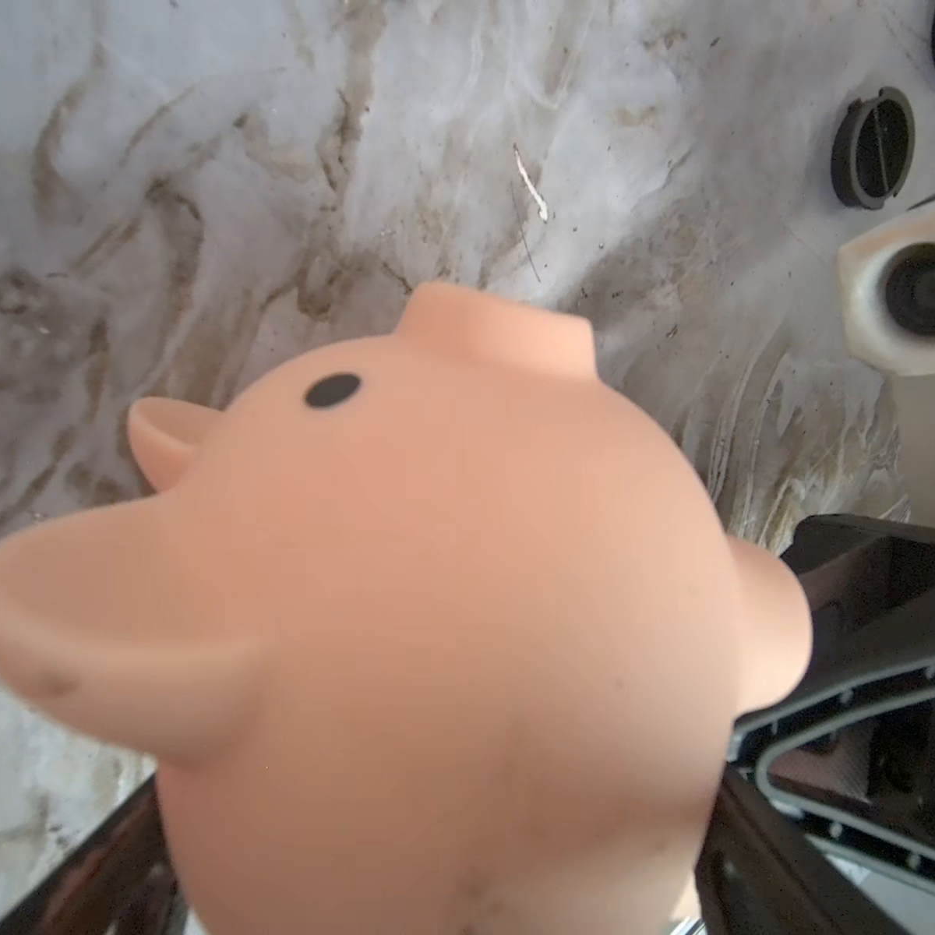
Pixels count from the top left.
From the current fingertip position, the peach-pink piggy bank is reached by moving one centimetre to the left, five centimetres up and two centimetres back.
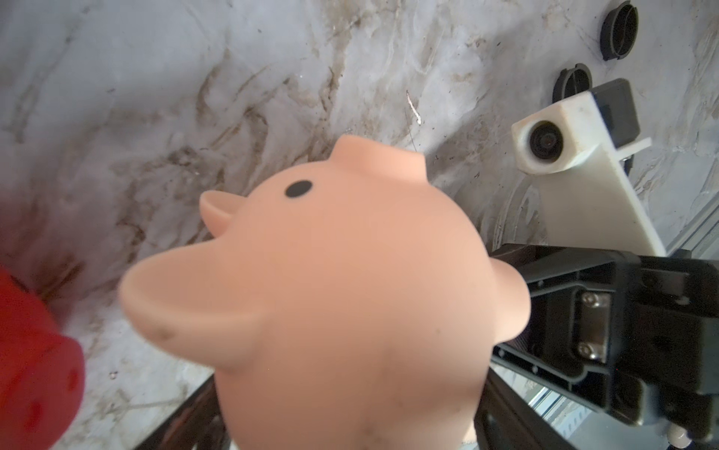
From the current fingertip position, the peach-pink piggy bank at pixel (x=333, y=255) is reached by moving one centimetre to the left, six centimetres up and one centimetre back.
